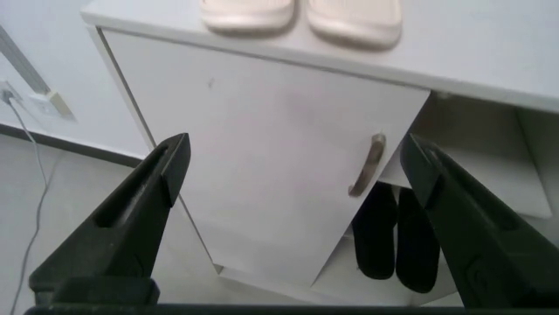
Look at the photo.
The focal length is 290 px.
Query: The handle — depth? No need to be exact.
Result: 0.29m
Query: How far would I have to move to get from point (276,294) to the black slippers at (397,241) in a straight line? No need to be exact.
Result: 0.47m
